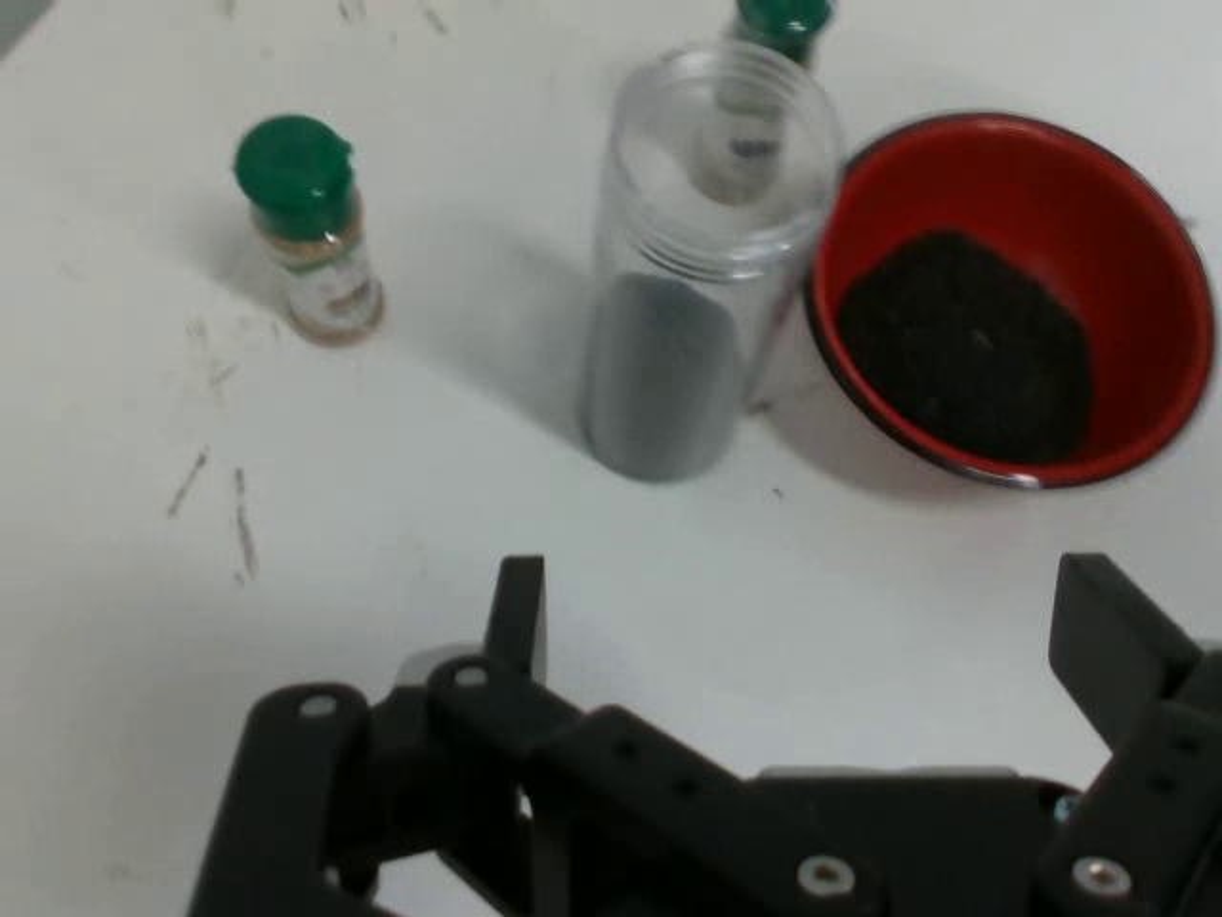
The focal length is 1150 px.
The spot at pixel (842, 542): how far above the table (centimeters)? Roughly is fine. Its height is 0 centimeters.
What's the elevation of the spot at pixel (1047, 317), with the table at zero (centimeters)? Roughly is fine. It's 2 centimeters up.
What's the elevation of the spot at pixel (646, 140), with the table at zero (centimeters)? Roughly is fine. It's 18 centimeters up.
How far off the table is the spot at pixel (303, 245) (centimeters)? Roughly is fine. It's 8 centimeters up.
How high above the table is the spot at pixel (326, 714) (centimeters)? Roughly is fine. Its height is 30 centimeters.
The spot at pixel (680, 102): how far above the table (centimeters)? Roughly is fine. It's 18 centimeters up.
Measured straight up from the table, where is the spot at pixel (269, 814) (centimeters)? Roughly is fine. Its height is 31 centimeters.
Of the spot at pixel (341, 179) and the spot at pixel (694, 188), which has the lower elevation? It's the spot at pixel (341, 179).
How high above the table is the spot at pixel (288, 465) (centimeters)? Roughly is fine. It's 0 centimeters up.
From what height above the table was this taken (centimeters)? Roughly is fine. The camera is at 43 centimeters.
